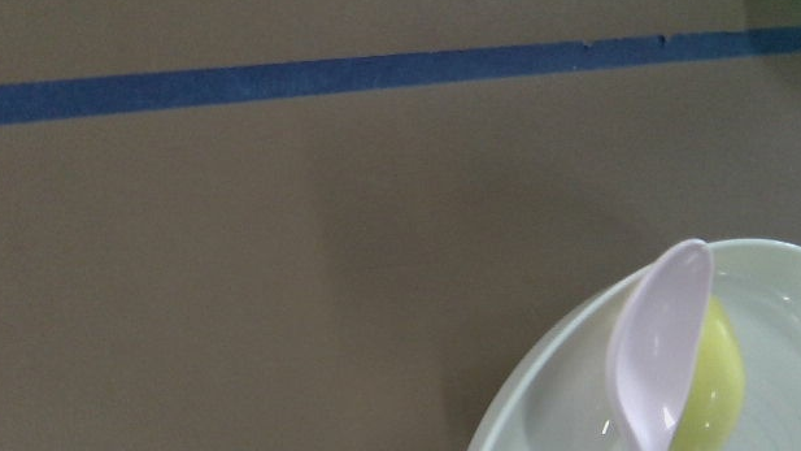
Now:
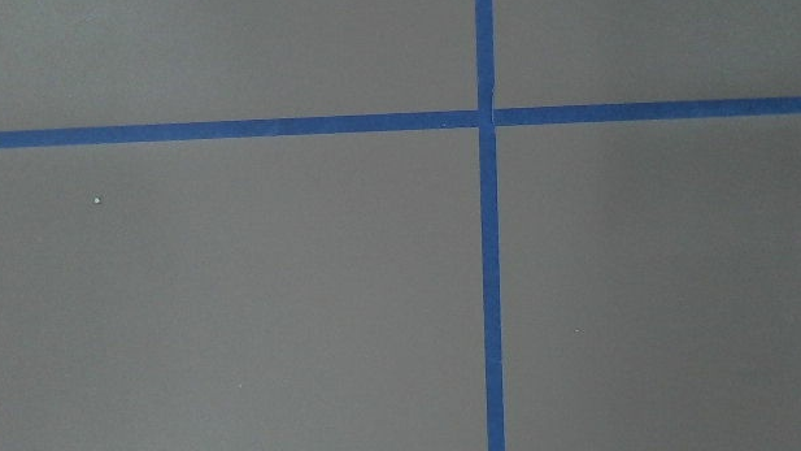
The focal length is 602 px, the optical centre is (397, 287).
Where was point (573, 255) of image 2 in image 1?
[35, 404]
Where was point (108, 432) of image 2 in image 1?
out of view
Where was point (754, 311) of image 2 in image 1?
[401, 434]
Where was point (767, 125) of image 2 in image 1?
[379, 107]
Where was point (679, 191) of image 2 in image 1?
[236, 246]
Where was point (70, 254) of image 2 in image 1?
out of view
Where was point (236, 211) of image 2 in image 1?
out of view
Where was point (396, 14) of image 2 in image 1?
out of view
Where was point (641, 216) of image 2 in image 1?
[169, 303]
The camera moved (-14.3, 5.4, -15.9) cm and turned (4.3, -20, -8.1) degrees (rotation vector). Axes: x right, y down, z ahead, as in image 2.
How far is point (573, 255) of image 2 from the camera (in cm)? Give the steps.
Same point in image 1: (35, 404)
Lens distortion: small
Corrected for the turn = (35, 404) rotated by (-4.3, 20, 8.1) degrees = (263, 401)
Shift in x = 263 - 573 = -310 px
Pixels from centre = 263 - 397 = -134 px
Depth = (focal length × move right - pixels from centre × move ahead) / shift = (602 × (-14.3) - (-134) × (-15.9)) / (-310) = (-8608.6 - 2130.6) / (-310) = -10739.2 / (-310) = 34.6 cm
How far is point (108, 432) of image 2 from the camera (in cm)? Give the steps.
Same point in image 1: out of view, so can't triangulate
Estimated depth ≈ 36.6 cm
